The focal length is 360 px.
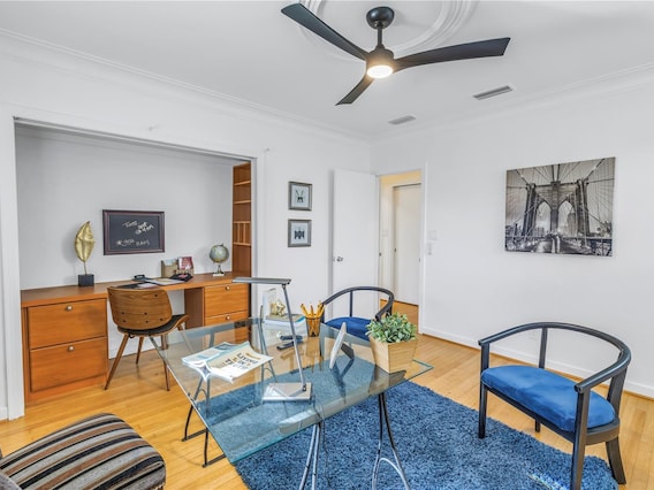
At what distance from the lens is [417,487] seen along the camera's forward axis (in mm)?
1738

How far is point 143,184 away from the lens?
11.8 ft

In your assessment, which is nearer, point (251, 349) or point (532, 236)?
point (251, 349)

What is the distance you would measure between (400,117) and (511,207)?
1.46 metres

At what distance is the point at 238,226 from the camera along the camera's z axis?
13.4 feet

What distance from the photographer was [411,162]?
13.7 ft

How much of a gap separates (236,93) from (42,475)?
9.41 ft

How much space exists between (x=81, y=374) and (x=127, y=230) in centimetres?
135

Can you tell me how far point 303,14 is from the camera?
1614 millimetres

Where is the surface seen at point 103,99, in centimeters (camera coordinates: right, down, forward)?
(-165, -108, 266)

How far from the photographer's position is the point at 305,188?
400cm

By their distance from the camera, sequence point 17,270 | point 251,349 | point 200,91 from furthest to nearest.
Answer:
1. point 200,91
2. point 17,270
3. point 251,349

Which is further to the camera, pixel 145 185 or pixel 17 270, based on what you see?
pixel 145 185

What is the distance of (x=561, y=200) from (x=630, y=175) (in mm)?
480

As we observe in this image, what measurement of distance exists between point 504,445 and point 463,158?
2.69m

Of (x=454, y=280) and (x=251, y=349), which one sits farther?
(x=454, y=280)

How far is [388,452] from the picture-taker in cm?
202

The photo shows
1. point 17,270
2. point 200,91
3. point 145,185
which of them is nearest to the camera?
point 17,270

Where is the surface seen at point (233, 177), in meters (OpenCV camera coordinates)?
(-1.09, -0.79, 4.18)

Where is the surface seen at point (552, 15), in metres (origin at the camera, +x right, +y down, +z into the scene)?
(1.25, -1.27, 1.95)

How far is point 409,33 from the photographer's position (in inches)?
84.0

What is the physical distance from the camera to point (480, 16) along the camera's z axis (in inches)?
76.7

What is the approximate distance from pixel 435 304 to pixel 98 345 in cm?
326
